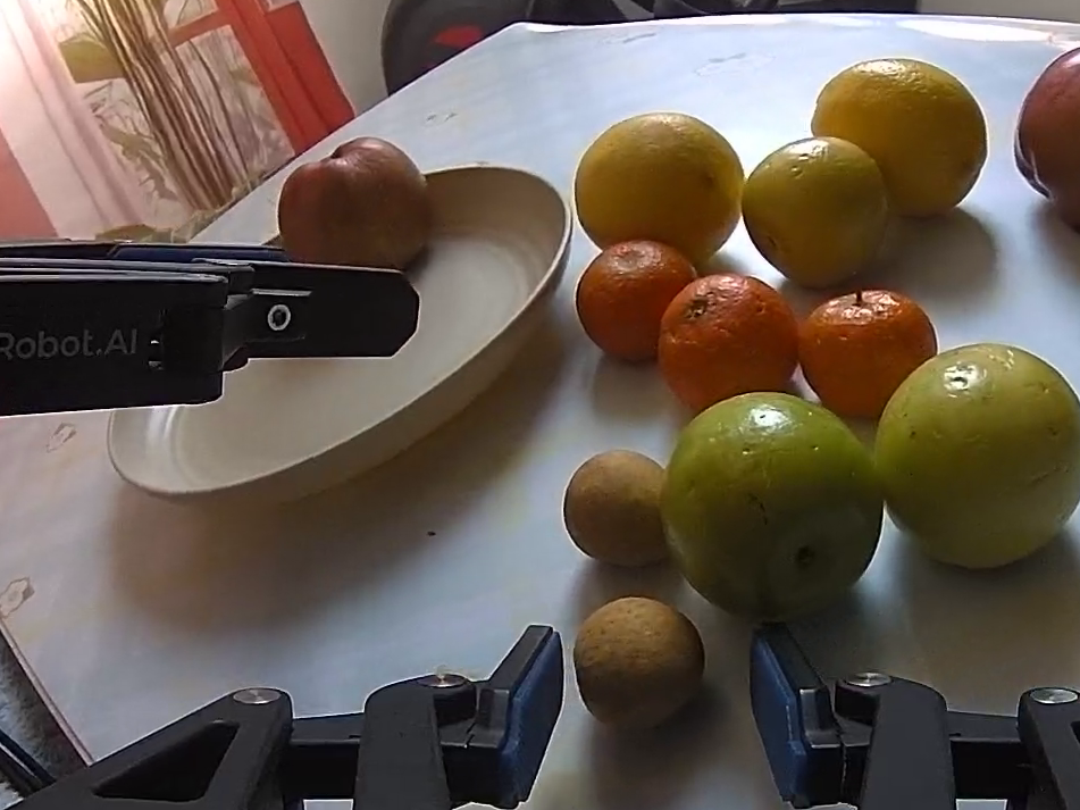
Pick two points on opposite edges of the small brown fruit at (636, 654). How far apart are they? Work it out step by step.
Actual size ≈ 2.5 cm
Endpoints: (623, 598), (654, 724)
Size in the image = √((654 - 623)² + (724 - 598)²) = 130 px
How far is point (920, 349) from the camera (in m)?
0.210
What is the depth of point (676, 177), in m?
0.265
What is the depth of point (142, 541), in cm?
26.8
